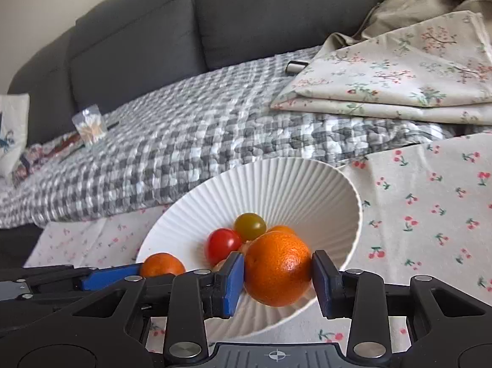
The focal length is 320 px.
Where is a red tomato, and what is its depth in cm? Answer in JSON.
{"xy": [222, 241], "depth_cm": 27.7}
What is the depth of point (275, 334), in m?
0.219
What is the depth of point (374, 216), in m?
0.286
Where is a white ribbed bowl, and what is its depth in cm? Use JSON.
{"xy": [302, 194], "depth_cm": 30.9}
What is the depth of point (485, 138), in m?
0.278
